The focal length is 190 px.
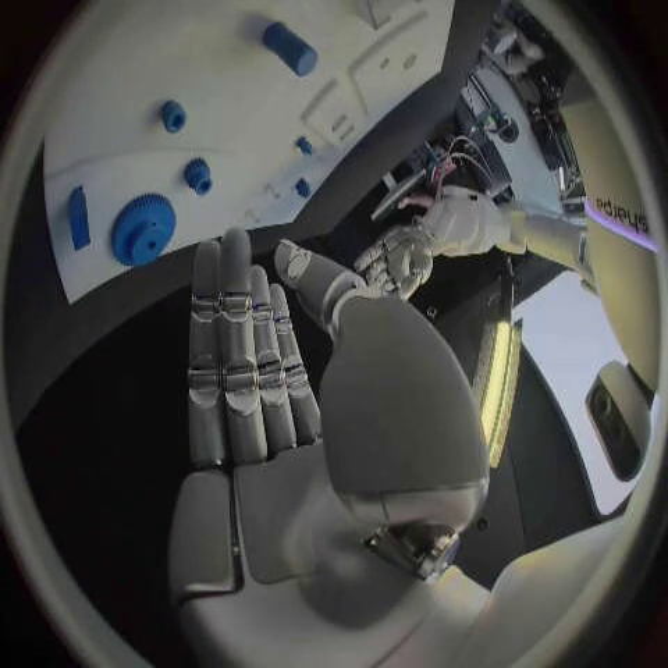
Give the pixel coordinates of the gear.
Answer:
(138, 230)

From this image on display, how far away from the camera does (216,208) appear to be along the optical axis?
0.569 ft

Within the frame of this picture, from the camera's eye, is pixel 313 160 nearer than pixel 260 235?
Yes

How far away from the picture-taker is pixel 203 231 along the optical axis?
0.618 feet

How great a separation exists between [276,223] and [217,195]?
18.1 centimetres

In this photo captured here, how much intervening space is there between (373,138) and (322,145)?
147 millimetres

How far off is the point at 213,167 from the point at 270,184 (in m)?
0.10

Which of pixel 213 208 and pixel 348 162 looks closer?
pixel 213 208

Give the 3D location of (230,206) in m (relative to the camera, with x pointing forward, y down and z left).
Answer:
(0.192, -0.126, 0.122)

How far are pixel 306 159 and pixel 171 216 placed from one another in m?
0.19

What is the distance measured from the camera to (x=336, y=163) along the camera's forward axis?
289 mm

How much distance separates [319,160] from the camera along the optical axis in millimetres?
247

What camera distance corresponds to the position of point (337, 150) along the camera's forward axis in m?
0.25

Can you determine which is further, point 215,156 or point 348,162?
point 348,162

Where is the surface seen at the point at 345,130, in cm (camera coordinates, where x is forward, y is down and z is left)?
(20.3, -22.9, -2.3)

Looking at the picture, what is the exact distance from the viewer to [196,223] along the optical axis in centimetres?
16.6

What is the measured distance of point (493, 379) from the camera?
0.41m

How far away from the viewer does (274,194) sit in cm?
24.6
